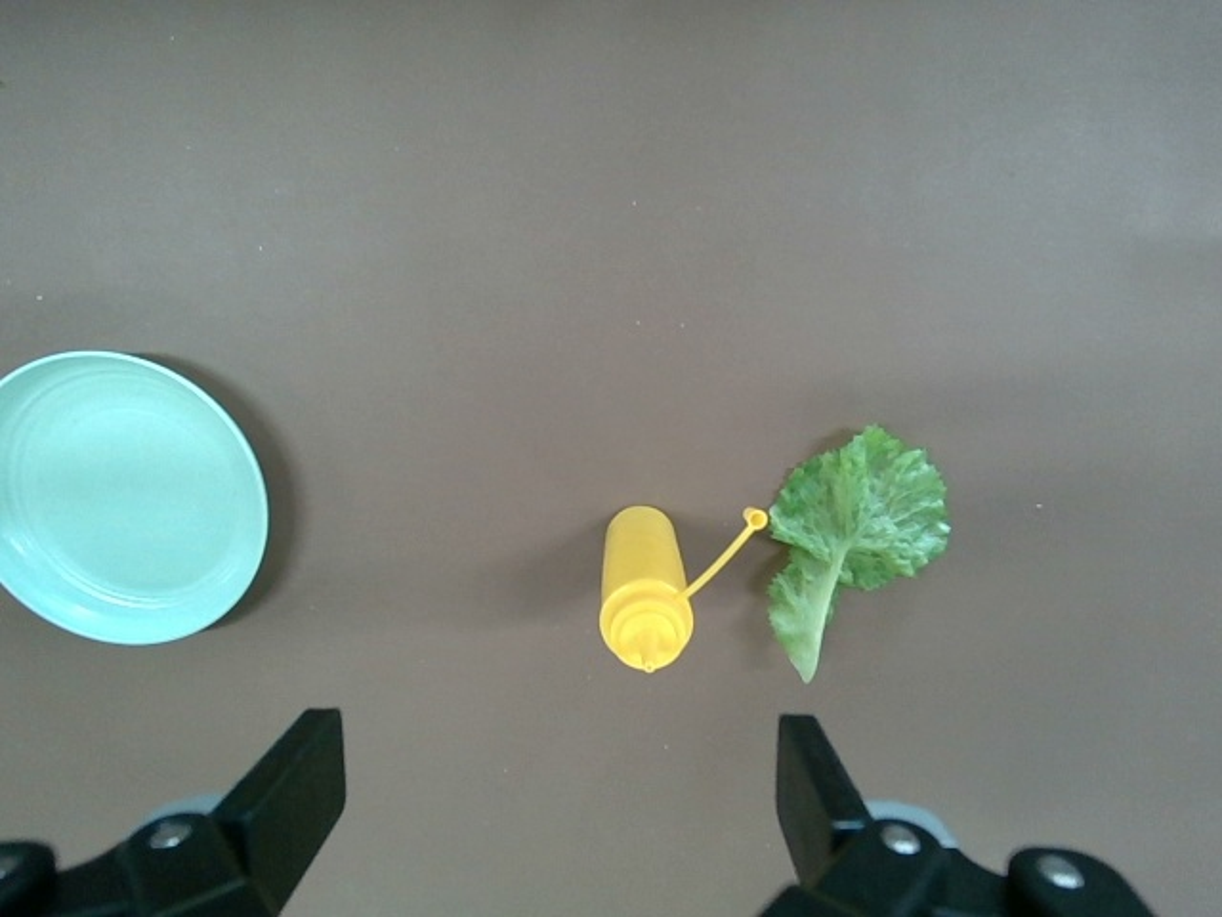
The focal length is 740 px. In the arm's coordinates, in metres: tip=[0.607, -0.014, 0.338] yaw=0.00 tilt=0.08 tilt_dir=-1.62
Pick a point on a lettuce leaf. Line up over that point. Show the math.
Lettuce leaf: pixel (860, 511)
Going straight down, the gripper lands at: (596, 452)
Offset right in the image ≈ 0.173 m
Offset up in the image ≈ -0.038 m
Image right, in the arm's axes = (cos(yaw), sin(yaw)) = (cos(0.00), sin(0.00)) = (1.000, 0.000)
Image up, in the arm's axes = (-sin(yaw), cos(yaw)) = (0.000, 1.000)
Move = offset right × image right + offset up × image up = 0.173 × (1.000, 0.000) + (-0.038) × (0.000, 1.000) = (0.173, -0.038) m
New position = tip + move = (0.607, -0.014) + (0.173, -0.038) = (0.780, -0.052) m
Length of the move = √(0.173² + (-0.038)²) = 0.177 m
Lined up before the move (within 0.02 m)? 0.177 ≥ 0.02, so no
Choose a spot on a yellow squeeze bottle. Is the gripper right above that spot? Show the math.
Yellow squeeze bottle: pixel (646, 610)
Going straight down, the gripper lands at: (596, 452)
Offset right in the image ≈ 0.026 m
Offset up in the image ≈ -0.052 m
Image right, in the arm's axes = (cos(yaw), sin(yaw)) = (cos(0.00), sin(0.00)) = (1.000, 0.000)
Image up, in the arm's axes = (-sin(yaw), cos(yaw)) = (0.000, 1.000)
Move = offset right × image right + offset up × image up = 0.026 × (1.000, 0.000) + (-0.052) × (0.000, 1.000) = (0.026, -0.052) m
New position = tip + move = (0.607, -0.014) + (0.026, -0.052) = (0.633, -0.066) m
Length of the move = √(0.026² + (-0.052)²) = 0.058 m
Lined up (within 0.02 m)? 0.058 ≥ 0.02, so no
